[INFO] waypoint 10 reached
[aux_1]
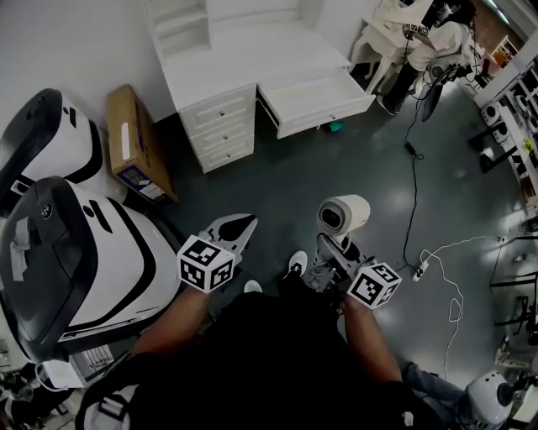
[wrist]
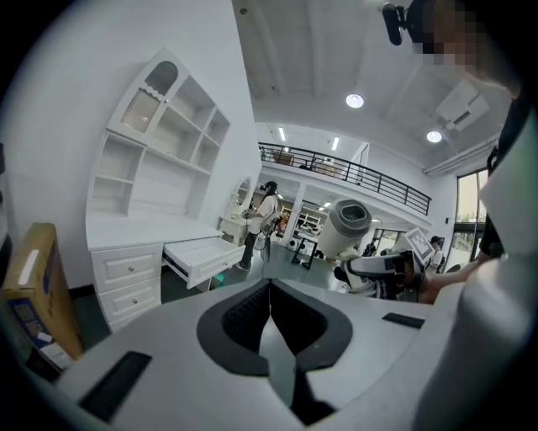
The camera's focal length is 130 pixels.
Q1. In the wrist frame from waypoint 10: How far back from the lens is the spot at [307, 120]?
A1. 4.07 m.

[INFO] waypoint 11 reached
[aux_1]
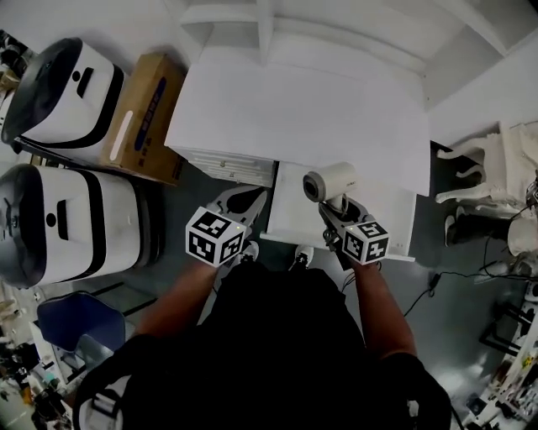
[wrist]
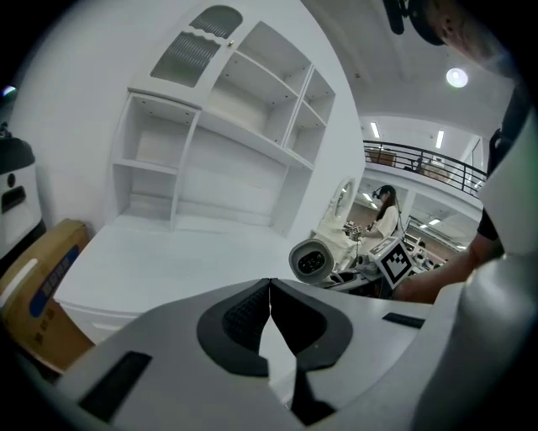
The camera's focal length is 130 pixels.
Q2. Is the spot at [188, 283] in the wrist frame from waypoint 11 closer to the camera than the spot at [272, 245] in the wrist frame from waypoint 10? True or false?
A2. True.

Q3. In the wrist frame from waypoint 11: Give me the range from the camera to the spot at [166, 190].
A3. 0.57 m.

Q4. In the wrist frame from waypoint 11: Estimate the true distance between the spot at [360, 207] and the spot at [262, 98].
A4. 5.97 m.

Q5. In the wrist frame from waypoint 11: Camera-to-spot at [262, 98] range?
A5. 0.62 m.

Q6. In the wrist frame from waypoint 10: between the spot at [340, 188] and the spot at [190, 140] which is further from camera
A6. The spot at [340, 188].

